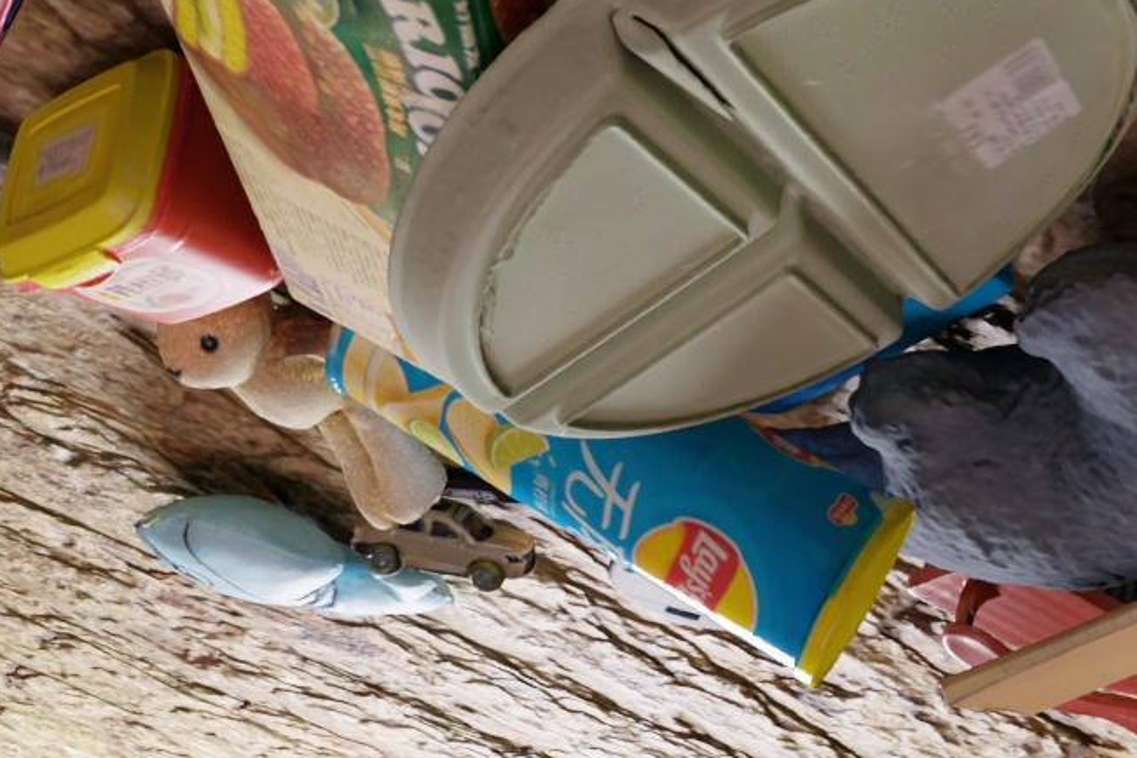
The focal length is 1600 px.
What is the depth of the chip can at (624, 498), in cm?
57.5
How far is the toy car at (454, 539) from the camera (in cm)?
78.7
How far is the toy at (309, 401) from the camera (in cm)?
67.3
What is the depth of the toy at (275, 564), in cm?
83.3
